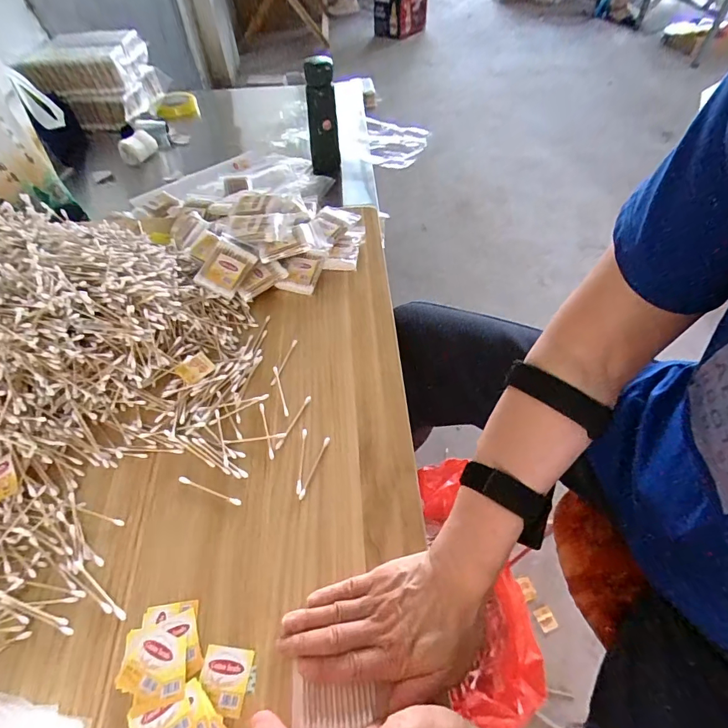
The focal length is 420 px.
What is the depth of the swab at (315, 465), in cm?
45.0
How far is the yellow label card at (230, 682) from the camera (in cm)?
34.2
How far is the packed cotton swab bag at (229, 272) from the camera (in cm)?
59.8
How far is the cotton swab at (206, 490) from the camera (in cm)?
43.7
